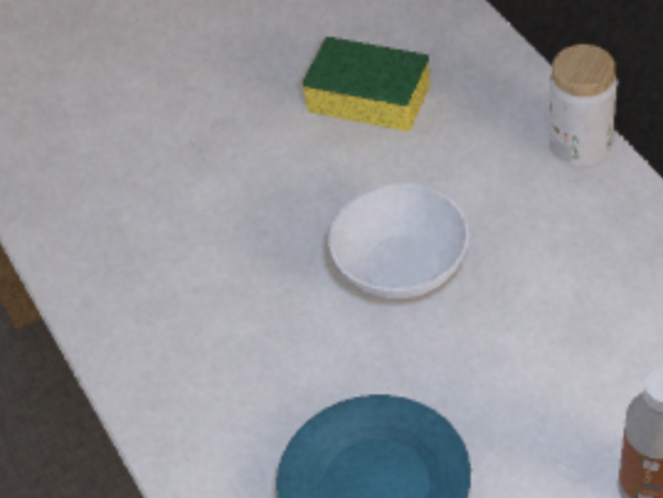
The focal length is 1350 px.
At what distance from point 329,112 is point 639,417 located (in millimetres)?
512

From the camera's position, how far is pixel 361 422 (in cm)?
110.2

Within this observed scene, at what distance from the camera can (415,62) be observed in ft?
4.344

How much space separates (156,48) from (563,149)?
0.447m

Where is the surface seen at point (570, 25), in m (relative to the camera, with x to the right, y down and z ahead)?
(0.296, -0.277, 1.680)

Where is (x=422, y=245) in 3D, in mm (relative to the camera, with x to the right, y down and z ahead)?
(82, -4, 1224)

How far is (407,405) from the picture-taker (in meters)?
1.100

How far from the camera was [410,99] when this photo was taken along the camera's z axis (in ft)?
4.258

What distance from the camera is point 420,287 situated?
1.144 meters

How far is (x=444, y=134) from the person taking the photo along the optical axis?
51.79 inches

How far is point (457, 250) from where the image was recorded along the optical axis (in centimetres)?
119.3

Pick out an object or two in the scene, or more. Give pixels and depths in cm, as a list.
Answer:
- sponge [368,82]: 131.3 cm
- bottle [656,444]: 95.3 cm
- plate [373,479]: 107.4 cm
- jar [582,104]: 120.2 cm

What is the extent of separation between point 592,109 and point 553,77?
0.046 metres

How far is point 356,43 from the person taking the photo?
1.350 meters
